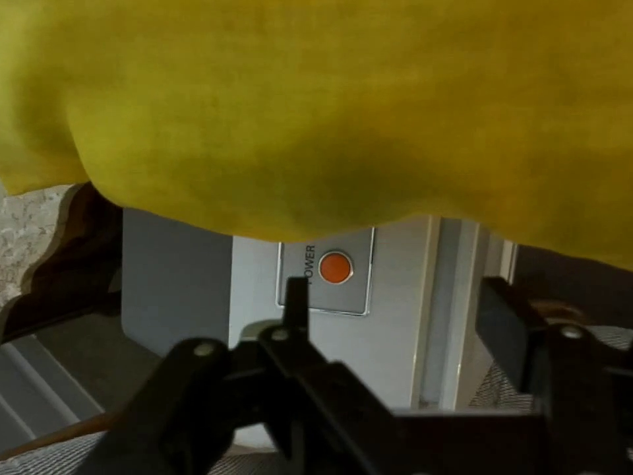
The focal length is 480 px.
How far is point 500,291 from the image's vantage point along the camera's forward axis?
15.2 centimetres

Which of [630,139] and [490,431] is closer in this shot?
[490,431]

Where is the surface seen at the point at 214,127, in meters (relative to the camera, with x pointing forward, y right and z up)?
(0.136, -0.029, 0.031)

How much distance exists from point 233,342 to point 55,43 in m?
0.164

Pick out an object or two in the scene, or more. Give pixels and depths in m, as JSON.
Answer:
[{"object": "orange button", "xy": [335, 267], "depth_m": 0.244}]

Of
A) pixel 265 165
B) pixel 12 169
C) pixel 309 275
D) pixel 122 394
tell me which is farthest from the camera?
pixel 122 394

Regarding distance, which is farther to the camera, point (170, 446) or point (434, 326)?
point (434, 326)

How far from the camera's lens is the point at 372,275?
0.799ft

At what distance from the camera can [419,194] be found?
146 millimetres

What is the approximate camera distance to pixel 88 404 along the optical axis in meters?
1.387

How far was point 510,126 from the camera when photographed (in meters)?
0.126

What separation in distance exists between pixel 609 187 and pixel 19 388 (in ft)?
5.044

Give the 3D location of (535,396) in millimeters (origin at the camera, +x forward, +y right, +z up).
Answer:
(125, 56, -41)

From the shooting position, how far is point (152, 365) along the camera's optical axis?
133.3cm

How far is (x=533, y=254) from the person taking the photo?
1009mm

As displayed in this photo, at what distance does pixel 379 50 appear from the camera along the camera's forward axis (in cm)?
11.5

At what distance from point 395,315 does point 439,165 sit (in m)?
0.126

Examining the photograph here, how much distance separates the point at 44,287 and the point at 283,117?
754mm
